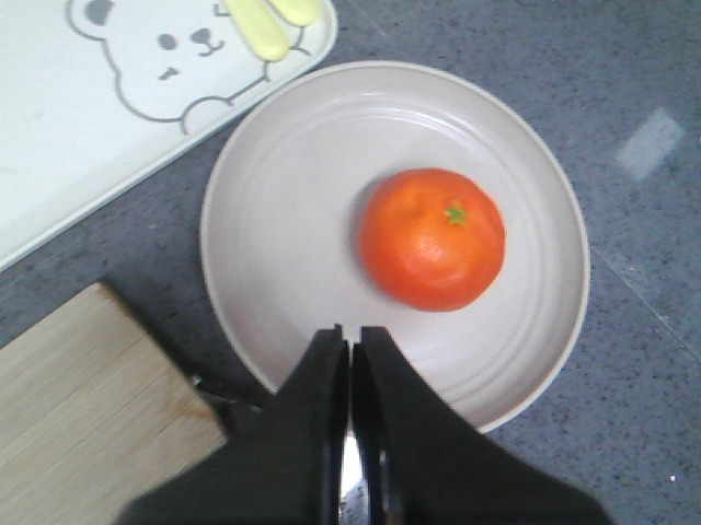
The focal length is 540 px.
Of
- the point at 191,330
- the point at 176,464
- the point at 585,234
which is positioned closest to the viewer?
the point at 176,464

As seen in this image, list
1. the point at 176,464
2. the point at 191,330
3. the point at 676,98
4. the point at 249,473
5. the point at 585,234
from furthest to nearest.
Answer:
the point at 676,98
the point at 585,234
the point at 191,330
the point at 176,464
the point at 249,473

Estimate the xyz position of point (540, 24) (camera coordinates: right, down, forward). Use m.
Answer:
(0.121, -0.137, 0.346)

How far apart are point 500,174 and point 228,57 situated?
0.165m

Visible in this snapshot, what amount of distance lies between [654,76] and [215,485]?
38.4 cm

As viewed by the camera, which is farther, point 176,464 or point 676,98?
point 676,98

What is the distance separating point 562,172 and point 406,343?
125 mm

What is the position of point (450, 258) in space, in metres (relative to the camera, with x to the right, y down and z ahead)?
(0.044, 0.009, 0.237)

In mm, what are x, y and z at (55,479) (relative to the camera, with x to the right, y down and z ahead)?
(-122, 100, 224)

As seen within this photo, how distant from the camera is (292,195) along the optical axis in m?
0.283

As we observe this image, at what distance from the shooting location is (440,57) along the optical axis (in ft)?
1.073

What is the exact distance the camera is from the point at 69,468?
8.88 inches

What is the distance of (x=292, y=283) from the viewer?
0.902ft

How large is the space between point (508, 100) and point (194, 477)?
308 mm

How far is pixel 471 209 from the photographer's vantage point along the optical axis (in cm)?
24.4

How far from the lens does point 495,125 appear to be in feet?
0.981

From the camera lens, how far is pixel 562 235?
0.959 ft

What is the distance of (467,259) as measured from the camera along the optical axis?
23.9cm

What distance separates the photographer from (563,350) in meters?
0.272

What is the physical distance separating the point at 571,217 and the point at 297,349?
0.161 metres

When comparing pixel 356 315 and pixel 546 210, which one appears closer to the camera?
pixel 356 315

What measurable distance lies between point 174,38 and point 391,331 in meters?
0.197

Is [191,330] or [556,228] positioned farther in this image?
[556,228]
